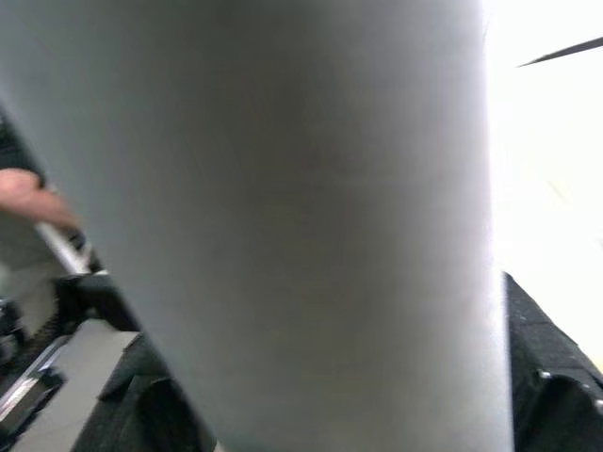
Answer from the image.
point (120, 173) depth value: 0.04 m
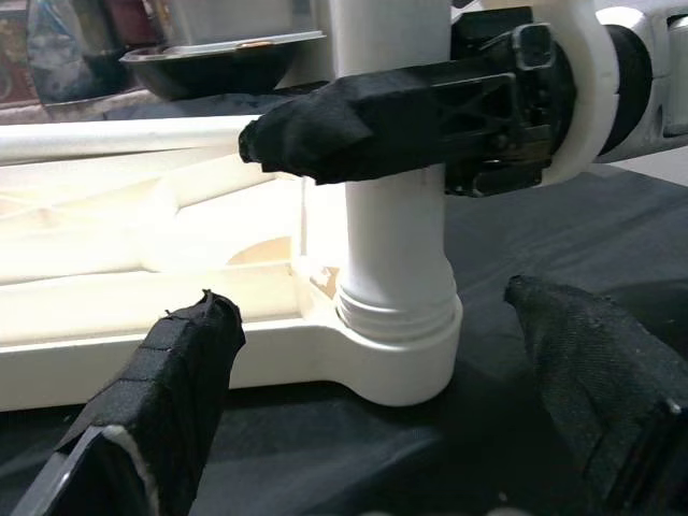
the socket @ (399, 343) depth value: 0.17 m
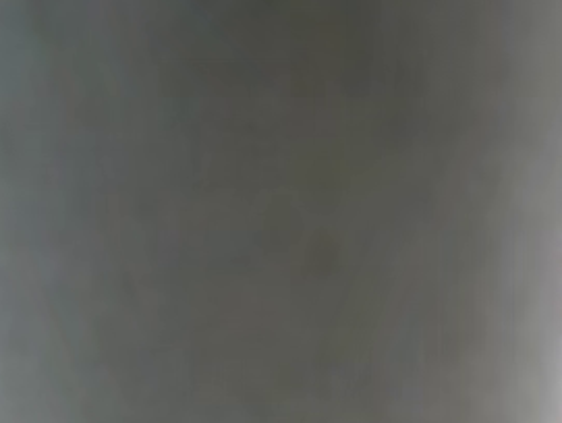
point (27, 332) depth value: 0.05 m
